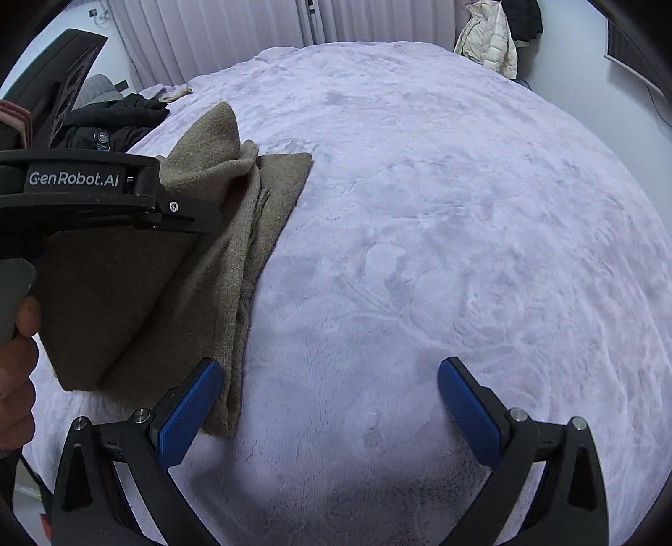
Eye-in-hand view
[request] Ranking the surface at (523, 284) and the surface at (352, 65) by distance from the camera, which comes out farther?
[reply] surface at (352, 65)
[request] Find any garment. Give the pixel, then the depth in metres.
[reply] (235, 235), 0.157 m
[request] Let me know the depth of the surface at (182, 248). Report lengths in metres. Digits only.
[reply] 0.140
